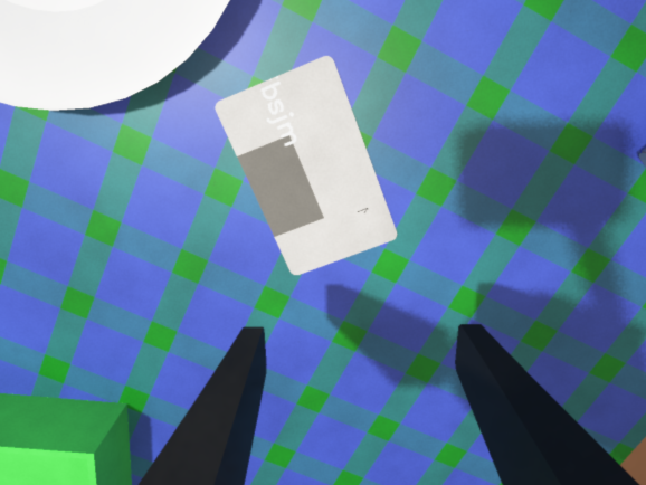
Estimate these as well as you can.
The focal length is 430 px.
In the real scene, pixel column 552, row 274 and the card seen at column 307, row 165 are separated by 128 millimetres, point to point.
From where the picture was taken, pixel column 200, row 209 is about 199 millimetres away.
Comparing how far pixel column 435, row 422 and the card seen at column 307, row 165 are from the camera, the farther is pixel column 435, row 422.
Looking through the camera, pixel column 552, row 274 is about 205 millimetres away.
The z-distance from the camera to pixel column 583, row 63 is 174 millimetres.
Seen from the camera, pixel column 277, row 22 lies at a depth of 172 millimetres.
Pixel column 462, row 100 has a depth from the camera of 180 millimetres.
